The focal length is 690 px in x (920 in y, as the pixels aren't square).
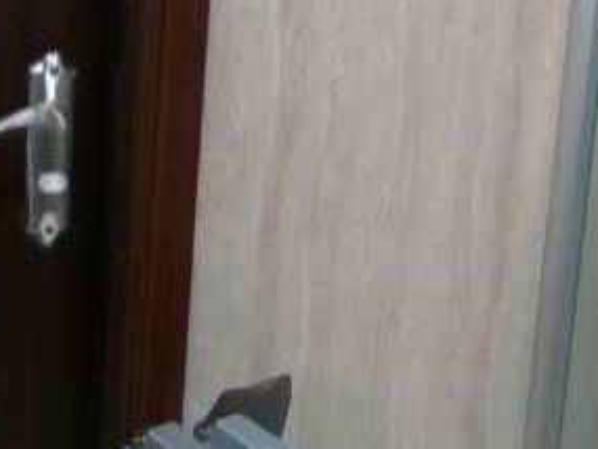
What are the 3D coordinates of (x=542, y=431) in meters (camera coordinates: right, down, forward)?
(0.333, 0.212, 0.898)

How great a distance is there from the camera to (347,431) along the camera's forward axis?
0.807 meters

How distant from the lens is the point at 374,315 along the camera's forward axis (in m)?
0.801

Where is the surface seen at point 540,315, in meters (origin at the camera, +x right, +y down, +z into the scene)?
(0.331, 0.094, 0.896)

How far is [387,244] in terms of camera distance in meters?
0.795

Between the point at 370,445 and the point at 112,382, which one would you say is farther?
the point at 370,445

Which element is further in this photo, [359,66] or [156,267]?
[359,66]

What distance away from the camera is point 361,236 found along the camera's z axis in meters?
0.781

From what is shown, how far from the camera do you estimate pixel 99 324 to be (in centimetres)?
72.4

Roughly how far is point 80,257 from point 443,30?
0.441 metres

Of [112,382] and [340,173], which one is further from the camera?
[340,173]

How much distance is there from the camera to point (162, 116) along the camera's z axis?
66.0 cm

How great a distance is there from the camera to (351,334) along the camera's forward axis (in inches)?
31.22

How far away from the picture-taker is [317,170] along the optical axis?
751mm

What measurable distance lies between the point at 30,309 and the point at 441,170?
0.457m

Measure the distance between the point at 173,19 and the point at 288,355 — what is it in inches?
11.53

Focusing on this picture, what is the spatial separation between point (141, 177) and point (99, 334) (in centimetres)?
13.8

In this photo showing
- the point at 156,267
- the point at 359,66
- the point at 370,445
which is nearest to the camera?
the point at 156,267

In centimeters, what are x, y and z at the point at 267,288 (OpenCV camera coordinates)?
(-2.9, 5.0, 74.5)

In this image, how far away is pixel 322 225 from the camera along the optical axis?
761mm

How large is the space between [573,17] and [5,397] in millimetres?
746

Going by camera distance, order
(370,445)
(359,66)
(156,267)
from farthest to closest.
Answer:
1. (370,445)
2. (359,66)
3. (156,267)

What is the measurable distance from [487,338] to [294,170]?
1.061 ft
